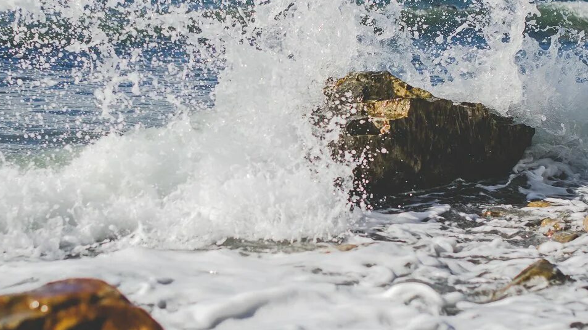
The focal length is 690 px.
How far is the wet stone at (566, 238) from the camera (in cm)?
400.4
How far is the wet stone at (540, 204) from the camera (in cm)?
468.0
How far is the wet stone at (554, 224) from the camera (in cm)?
423.4
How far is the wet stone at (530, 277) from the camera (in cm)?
328.3
